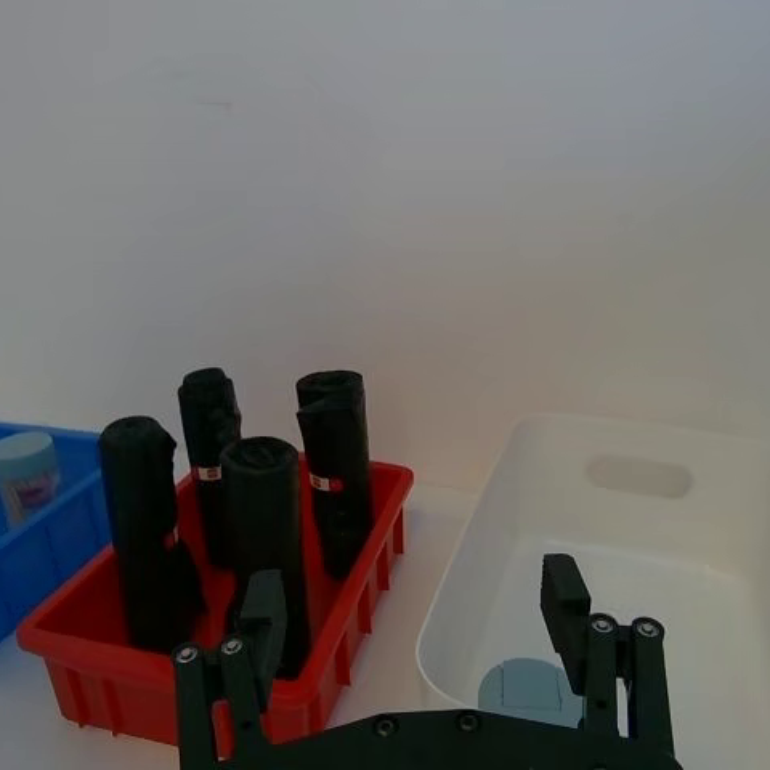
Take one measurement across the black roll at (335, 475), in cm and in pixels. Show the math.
True span ≈ 15.6 cm
Opposite edges: (328, 373), (343, 576)
Apparent span = √((343 - 328)² + (576 - 373)²) = 204 px
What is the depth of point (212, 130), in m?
0.56
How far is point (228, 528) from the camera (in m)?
0.35
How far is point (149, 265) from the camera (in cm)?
62.3
